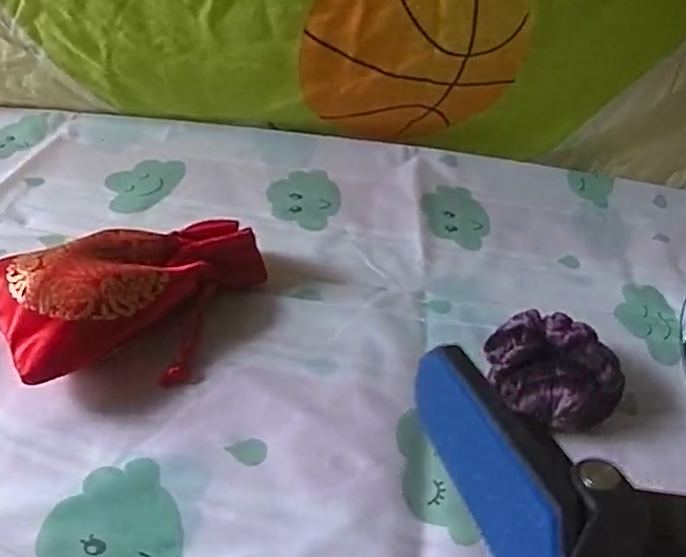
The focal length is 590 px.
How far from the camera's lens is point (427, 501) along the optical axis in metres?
0.192

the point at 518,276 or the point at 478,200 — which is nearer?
the point at 518,276

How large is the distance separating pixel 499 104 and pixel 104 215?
0.869 feet

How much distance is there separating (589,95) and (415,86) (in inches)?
5.12

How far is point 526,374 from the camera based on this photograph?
8.46 inches

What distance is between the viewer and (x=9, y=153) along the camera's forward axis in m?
0.344

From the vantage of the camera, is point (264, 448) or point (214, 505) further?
point (264, 448)

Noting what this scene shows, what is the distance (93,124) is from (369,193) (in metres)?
0.205

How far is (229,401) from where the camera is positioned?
0.701ft

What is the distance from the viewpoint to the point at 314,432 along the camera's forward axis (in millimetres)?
209

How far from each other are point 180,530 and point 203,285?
4.37 inches

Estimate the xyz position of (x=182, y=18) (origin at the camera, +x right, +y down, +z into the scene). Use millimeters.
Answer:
(-94, -159, 325)

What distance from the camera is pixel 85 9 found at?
317 mm

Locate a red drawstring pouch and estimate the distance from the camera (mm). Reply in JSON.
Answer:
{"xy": [115, 296], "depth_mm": 209}

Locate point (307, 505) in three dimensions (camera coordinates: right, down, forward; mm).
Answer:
(-8, 75, 184)

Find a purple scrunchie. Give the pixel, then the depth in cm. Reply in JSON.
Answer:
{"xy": [554, 368], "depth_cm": 21.0}

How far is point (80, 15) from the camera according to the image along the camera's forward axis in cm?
32.0

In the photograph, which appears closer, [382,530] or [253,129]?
[382,530]

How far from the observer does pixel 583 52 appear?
0.348 m
